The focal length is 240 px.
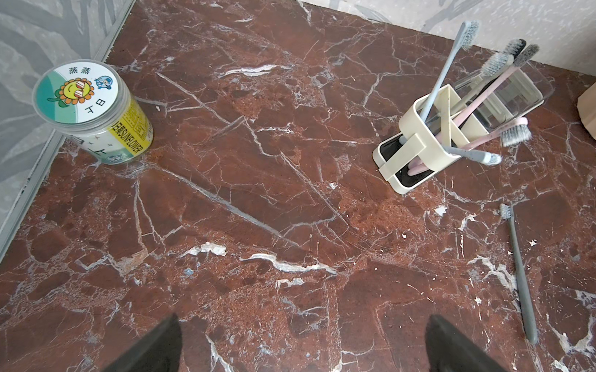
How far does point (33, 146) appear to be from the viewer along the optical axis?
35.2 centimetres

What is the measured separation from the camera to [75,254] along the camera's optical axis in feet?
0.945

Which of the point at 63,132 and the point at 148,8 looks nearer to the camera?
the point at 63,132

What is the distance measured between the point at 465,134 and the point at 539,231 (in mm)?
235

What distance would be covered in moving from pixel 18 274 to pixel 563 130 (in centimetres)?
87.9

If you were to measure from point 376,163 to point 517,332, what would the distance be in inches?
11.43

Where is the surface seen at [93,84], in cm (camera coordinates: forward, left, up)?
(26.9, 22.0, 10.2)

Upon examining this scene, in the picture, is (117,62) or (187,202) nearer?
(187,202)

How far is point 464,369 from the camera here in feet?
0.229

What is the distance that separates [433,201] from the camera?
380 millimetres

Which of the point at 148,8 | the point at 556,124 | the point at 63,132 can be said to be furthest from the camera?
the point at 556,124

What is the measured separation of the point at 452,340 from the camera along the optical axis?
0.248 feet

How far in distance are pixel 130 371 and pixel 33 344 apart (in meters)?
0.310

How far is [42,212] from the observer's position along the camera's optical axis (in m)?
0.298

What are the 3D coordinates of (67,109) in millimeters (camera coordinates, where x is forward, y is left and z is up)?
(255, 236, 73)

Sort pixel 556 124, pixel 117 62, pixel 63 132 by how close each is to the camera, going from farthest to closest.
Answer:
pixel 556 124 > pixel 117 62 > pixel 63 132

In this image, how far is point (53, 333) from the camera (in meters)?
0.260

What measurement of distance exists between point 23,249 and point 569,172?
83.1 centimetres

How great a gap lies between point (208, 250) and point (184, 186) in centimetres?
8.9

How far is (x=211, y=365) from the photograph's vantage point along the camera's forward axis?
0.269 metres

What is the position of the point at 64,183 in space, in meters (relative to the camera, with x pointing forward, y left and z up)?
(0.312, 0.292, 0.002)

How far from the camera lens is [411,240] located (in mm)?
352

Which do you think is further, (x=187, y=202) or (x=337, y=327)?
(x=187, y=202)
